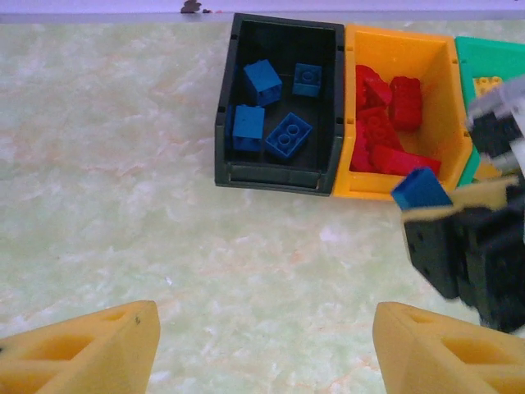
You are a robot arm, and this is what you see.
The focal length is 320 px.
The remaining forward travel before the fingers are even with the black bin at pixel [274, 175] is 22.7cm.
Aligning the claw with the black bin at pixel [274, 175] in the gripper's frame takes 0.6cm right and 6.8cm down.
